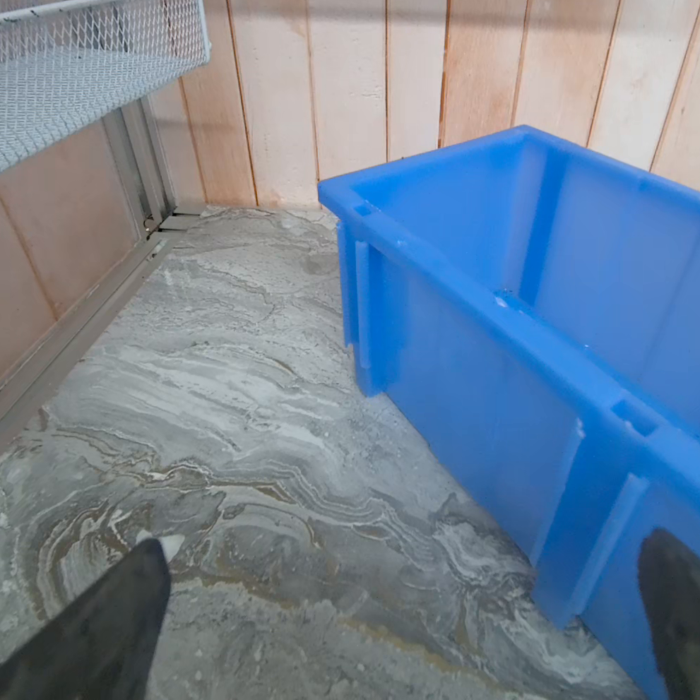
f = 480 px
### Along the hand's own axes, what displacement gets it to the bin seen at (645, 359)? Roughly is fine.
14 cm to the right, 7 cm down, 17 cm forward

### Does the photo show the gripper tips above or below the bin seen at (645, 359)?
below

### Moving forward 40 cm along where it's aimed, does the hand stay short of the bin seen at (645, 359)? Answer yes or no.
no

